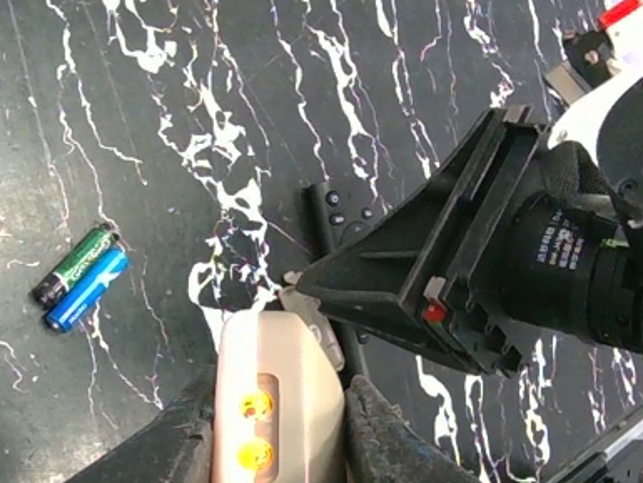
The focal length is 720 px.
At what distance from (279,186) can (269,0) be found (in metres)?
0.103

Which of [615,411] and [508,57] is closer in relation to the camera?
[508,57]

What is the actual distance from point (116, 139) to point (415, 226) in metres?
0.140

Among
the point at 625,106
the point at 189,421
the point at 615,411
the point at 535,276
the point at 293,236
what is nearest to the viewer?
the point at 189,421

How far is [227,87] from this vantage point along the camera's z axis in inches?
14.75

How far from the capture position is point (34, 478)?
0.902 feet

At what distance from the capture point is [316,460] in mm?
108

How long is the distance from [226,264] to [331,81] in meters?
0.138

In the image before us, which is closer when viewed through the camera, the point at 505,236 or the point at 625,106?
the point at 625,106

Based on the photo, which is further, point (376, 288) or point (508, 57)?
point (508, 57)

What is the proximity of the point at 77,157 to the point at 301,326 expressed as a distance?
22.3cm

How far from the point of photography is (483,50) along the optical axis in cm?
55.2

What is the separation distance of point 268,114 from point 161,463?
313 millimetres

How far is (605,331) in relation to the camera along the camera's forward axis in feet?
0.883

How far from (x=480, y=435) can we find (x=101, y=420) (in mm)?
277

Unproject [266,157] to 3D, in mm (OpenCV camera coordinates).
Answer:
(-29, -43, 386)

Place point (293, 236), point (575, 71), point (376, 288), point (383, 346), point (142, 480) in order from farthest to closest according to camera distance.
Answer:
1. point (383, 346)
2. point (293, 236)
3. point (575, 71)
4. point (376, 288)
5. point (142, 480)

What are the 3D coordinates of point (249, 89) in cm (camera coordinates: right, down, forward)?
(-3.8, -7.9, 38.6)

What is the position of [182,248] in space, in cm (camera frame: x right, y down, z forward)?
(-6.6, 0.4, 34.0)

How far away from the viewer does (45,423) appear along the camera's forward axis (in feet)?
0.923

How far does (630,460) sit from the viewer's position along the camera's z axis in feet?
2.031

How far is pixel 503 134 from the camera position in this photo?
0.312 metres

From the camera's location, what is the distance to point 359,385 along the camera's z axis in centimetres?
13.6
